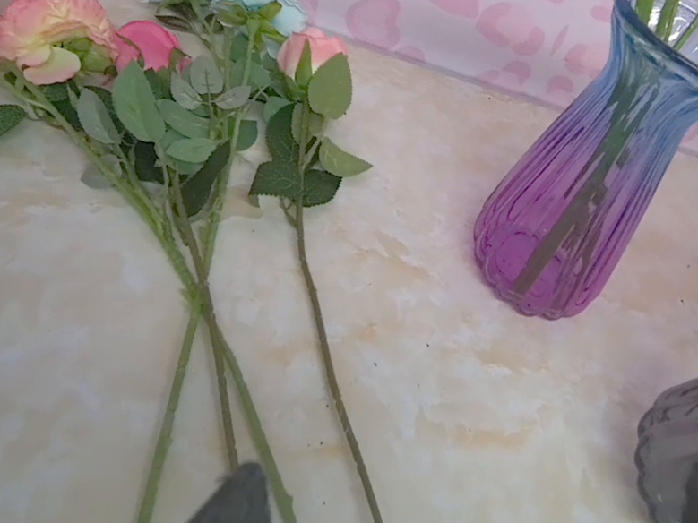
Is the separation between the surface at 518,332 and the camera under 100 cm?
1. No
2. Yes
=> 2
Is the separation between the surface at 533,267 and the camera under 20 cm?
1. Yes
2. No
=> 2
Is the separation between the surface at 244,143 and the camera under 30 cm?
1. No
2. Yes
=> 1
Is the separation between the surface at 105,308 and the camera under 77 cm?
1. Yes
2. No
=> 1
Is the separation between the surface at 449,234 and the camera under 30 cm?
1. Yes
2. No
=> 2
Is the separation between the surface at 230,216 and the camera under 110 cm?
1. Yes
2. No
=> 1
